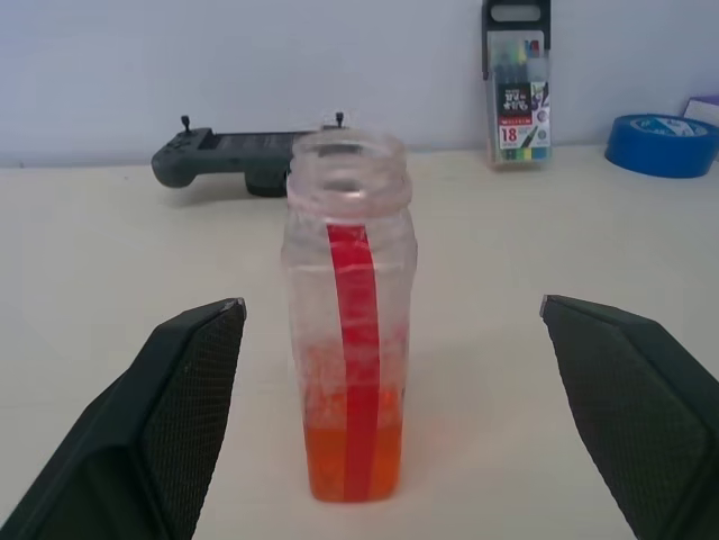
* **sensor-to-bottle at (349, 326) distance:** 14.1 centimetres
* **shallower of pixel (303, 197) and pixel (553, 150):** Pixel (303, 197)
* **pixel (618, 320) or pixel (472, 105) farther away:** Pixel (472, 105)
* **farther one between pixel (303, 262) and pixel (214, 311):** Pixel (303, 262)
* **camera depth of pixel (466, 95):** 55.6 centimetres
* **direct distance the bottle at (349, 326)–pixel (553, 150):** 54.7 centimetres
